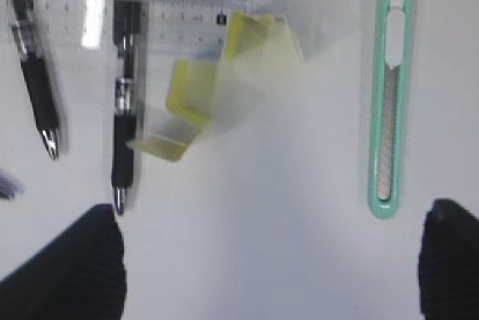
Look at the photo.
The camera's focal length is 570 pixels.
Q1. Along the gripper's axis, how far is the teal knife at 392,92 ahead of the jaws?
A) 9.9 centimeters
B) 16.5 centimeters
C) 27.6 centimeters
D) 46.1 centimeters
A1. B

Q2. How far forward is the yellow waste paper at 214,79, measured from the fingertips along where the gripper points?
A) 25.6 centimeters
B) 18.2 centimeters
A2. B

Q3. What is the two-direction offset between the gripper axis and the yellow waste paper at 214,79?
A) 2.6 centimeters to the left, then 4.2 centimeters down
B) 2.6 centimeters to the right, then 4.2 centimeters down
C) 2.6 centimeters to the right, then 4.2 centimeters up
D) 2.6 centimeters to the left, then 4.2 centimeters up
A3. A

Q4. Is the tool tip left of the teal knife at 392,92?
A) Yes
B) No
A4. A

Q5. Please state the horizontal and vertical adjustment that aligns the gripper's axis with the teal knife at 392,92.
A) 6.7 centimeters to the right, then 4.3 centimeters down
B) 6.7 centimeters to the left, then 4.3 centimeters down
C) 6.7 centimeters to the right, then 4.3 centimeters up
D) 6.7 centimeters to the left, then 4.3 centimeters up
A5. A

